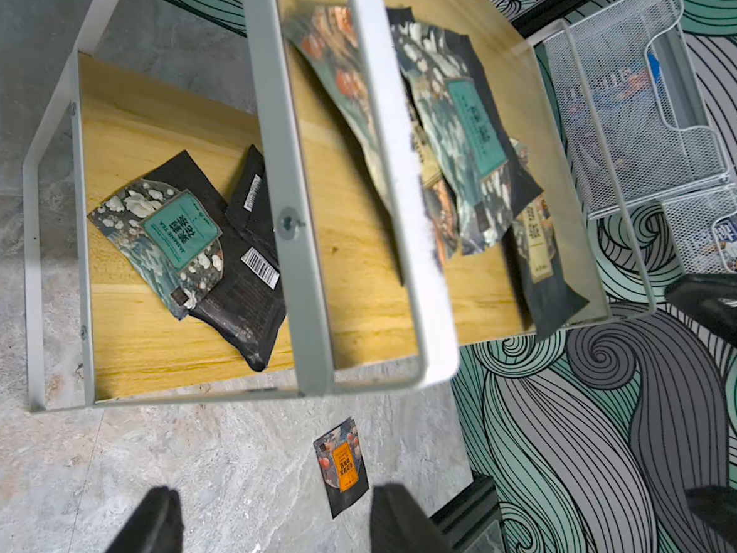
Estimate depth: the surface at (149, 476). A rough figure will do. 14 inches.
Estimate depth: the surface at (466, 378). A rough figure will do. 36 inches.
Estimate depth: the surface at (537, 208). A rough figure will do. 10 inches.
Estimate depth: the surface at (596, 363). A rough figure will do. 31 inches.
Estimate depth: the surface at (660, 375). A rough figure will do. 30 inches.
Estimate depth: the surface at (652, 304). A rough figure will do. 29 inches.
